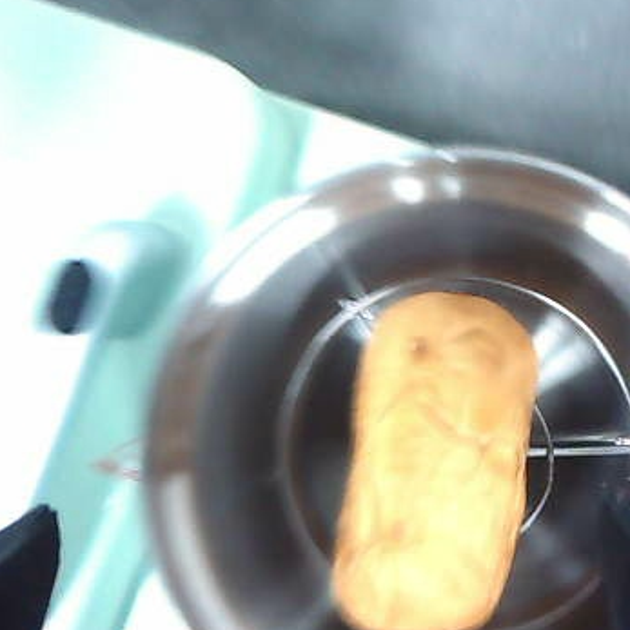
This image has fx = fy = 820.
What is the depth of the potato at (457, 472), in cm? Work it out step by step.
Real size ≈ 4.1 cm
Edge pixels: (353, 459), (522, 480)
Size in pixels = sqrt((522 - 353)^2 + (480 - 459)^2) = 170 px
Distance = focal length * real size / size in pixels = 820 * 4.1 / 170 = 19.8 cm
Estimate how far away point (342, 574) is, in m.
0.206
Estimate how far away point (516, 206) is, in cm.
18.6
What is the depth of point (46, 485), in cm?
24.5
